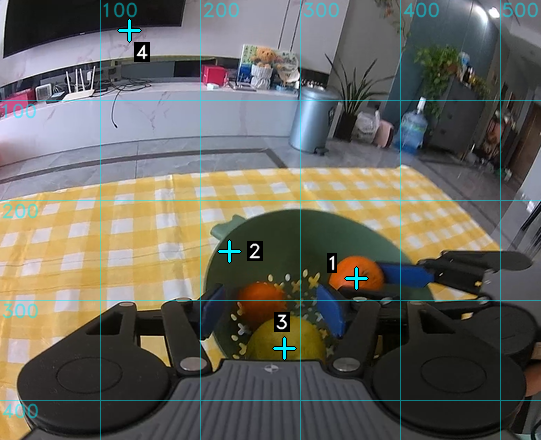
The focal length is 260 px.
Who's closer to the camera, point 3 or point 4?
Comparing how far point 3 and point 4 are from the camera, the nearer is point 3.

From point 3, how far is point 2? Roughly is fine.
distance from point 3 to point 2 is roughly 88 mm

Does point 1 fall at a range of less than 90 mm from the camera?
No

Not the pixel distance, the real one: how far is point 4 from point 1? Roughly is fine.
The 3D distance between point 4 and point 1 comes to 1740 mm.

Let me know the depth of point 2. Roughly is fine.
In this image, the depth of point 2 is roughly 208 mm.

